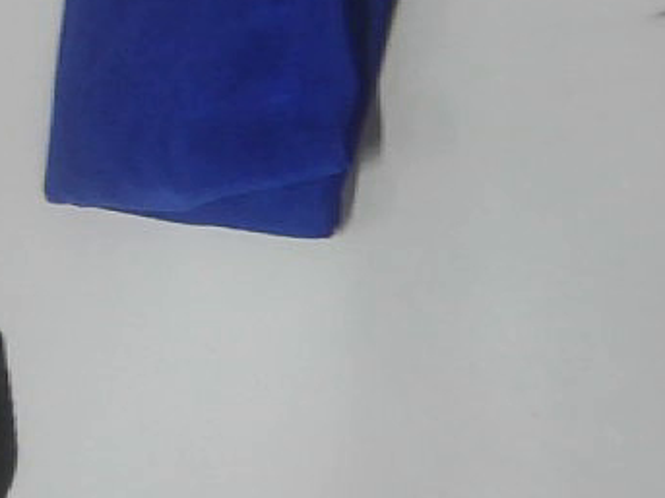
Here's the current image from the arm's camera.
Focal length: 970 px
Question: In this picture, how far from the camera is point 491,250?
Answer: ~0.428m

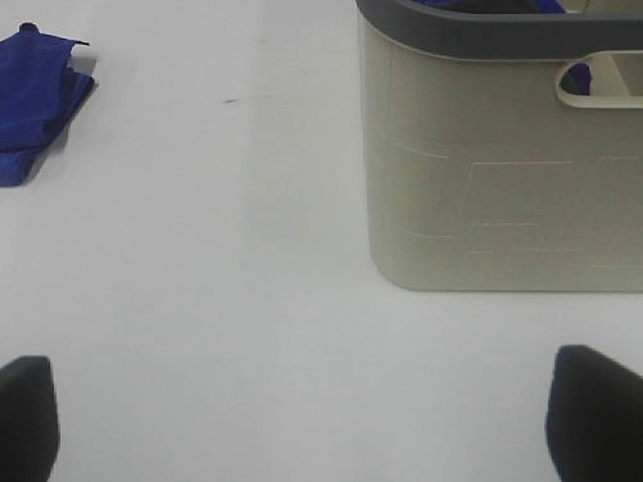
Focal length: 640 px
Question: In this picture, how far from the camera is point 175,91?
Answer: ~0.558m

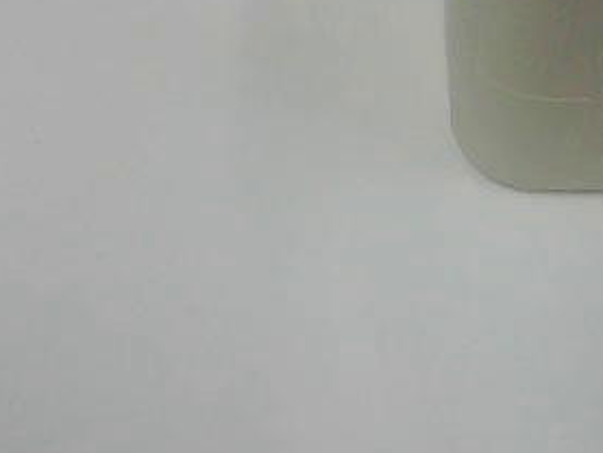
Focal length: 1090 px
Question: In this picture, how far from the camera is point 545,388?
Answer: ~0.382m

